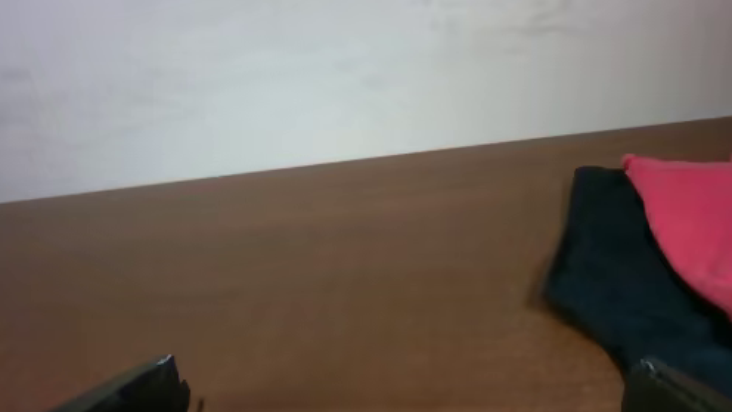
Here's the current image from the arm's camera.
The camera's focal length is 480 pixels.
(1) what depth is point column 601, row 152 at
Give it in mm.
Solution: 535 millimeters
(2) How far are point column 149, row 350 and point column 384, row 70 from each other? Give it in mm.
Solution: 389 millimeters
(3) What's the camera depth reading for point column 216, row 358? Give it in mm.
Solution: 366 millimeters
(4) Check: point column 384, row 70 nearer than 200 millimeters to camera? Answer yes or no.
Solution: no
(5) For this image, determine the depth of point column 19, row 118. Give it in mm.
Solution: 665 millimeters
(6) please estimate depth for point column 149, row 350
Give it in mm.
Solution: 388 millimeters
